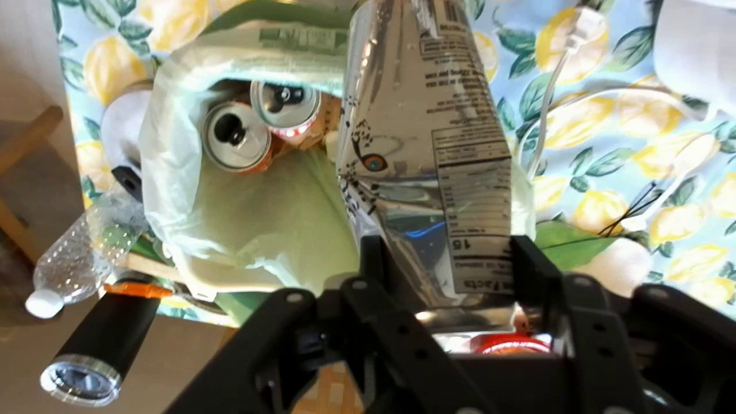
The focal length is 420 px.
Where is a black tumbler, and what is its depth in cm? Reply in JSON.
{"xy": [83, 377], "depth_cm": 52.5}
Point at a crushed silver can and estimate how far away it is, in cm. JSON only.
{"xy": [422, 150], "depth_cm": 16.0}
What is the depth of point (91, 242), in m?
0.48
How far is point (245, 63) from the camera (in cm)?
25.2
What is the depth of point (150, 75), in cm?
46.6
